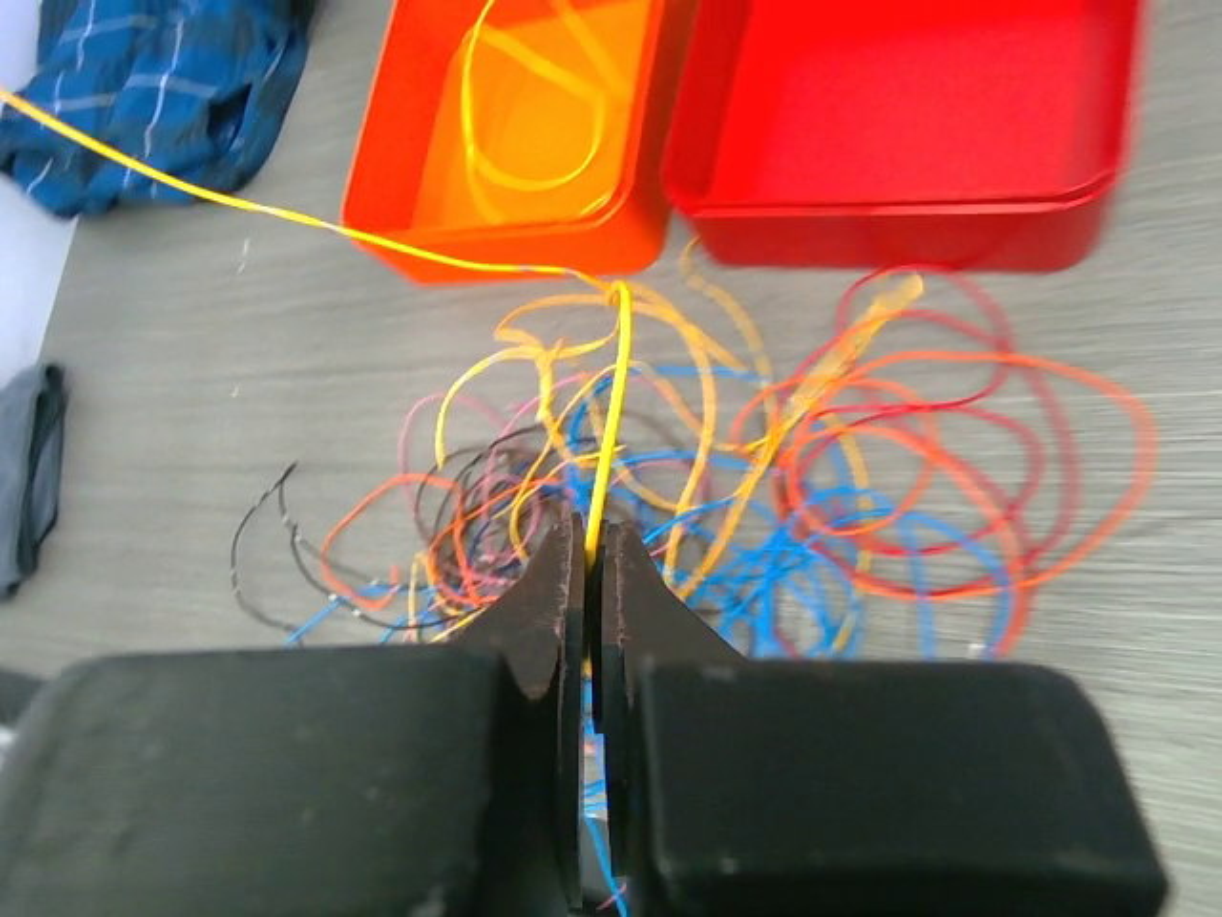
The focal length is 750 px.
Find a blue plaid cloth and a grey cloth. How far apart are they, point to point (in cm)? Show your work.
Blue plaid cloth: pixel (184, 85), depth ≈ 58.7 cm
Grey cloth: pixel (35, 396), depth ≈ 58.9 cm
Offset in the image plane ≈ 27.4 cm
Depth offset = 58.9 − 58.7 = 0.2 cm
Total distance = √(offset in the image plane² + depth offset²) = √(27.4² + 0.2²) = 27.4 cm
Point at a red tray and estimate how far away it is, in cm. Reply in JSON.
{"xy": [863, 132], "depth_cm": 36.7}
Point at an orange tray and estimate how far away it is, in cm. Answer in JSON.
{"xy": [417, 195], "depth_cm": 48.6}
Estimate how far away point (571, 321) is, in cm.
41.8
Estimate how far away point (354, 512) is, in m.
0.45
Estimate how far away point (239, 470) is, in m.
0.50
